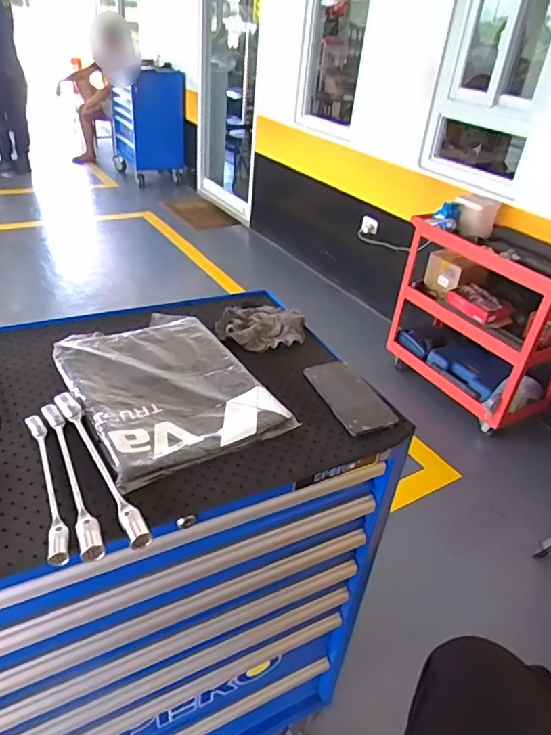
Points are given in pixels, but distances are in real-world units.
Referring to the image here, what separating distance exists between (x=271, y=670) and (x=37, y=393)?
662 mm

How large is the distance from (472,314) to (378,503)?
1.61 metres

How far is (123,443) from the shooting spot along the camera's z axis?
0.63 metres

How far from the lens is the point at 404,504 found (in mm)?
1987

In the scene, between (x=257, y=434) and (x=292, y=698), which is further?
(x=292, y=698)

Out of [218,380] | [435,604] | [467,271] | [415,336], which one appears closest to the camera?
[218,380]

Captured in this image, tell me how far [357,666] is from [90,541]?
167.0cm

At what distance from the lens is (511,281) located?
202.3cm

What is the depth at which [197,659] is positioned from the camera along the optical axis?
867 mm

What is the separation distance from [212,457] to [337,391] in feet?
0.71

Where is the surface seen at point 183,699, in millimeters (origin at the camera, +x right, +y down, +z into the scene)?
(-157, 563, 881)

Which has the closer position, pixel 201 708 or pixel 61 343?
pixel 61 343

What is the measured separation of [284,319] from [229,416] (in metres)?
0.29

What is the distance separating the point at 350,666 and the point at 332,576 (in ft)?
3.95

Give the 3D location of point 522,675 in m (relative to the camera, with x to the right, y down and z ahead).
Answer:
(0.265, 0.330, 0.556)

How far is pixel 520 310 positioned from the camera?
2.08 meters

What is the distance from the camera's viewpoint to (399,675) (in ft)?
6.03

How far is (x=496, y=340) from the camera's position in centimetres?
209.0

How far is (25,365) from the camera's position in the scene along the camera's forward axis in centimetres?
76.4

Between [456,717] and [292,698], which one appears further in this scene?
[292,698]

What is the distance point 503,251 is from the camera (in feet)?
6.86

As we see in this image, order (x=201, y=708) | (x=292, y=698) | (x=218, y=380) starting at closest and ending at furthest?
1. (x=218, y=380)
2. (x=201, y=708)
3. (x=292, y=698)

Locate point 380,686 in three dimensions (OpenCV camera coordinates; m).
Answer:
(0.371, 1.132, 1.841)
